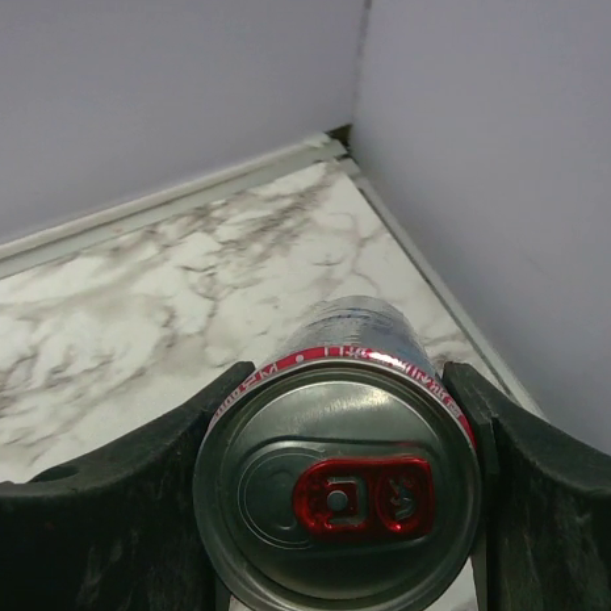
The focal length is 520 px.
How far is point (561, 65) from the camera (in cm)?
31.6
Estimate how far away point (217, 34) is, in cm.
39.5
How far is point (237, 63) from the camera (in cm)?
42.5
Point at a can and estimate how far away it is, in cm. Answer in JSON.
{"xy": [338, 469], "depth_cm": 8.8}
